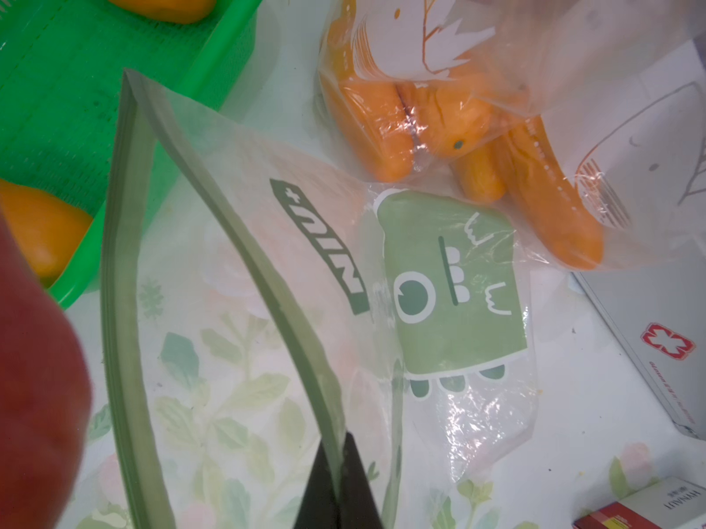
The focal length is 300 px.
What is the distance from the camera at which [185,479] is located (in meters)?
0.24

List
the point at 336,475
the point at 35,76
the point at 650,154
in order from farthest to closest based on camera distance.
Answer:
1. the point at 35,76
2. the point at 650,154
3. the point at 336,475

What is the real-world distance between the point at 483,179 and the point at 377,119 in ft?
0.41

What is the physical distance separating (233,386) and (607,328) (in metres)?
0.40

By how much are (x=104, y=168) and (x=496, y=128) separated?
34.5cm

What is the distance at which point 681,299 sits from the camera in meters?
0.27

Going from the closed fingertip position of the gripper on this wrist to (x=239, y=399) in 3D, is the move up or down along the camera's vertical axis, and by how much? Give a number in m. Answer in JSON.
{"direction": "down", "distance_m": 0.063}

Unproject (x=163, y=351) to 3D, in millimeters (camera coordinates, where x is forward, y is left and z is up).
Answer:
(259, 174, -75)

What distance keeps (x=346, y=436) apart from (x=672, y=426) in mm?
457

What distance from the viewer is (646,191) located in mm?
200

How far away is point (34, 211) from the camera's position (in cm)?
20.0

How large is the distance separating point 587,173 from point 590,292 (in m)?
0.18

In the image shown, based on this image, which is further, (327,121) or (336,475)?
(327,121)

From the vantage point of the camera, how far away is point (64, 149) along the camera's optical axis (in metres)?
0.26

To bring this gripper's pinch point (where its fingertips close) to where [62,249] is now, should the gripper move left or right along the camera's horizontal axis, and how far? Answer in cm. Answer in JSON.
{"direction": "left", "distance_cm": 21.0}

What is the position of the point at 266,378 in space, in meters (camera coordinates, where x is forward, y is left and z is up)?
(0.272, 0.082, -0.101)

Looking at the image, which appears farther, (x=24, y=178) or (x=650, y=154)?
(x=24, y=178)

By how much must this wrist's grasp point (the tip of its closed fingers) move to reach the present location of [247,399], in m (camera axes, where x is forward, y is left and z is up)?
(0.174, 0.094, -0.063)

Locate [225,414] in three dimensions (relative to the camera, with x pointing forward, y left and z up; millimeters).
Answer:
(262, 118, -129)

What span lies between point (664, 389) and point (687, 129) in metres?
0.29

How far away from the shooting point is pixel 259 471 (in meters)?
0.26

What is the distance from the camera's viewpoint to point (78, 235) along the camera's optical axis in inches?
8.50

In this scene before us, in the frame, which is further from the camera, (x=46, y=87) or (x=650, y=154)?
(x=46, y=87)

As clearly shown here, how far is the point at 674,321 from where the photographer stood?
286 millimetres

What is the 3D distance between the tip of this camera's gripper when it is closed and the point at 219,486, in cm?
23.6

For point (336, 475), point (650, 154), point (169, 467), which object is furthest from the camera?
point (169, 467)

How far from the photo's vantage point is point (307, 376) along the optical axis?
3.48 inches
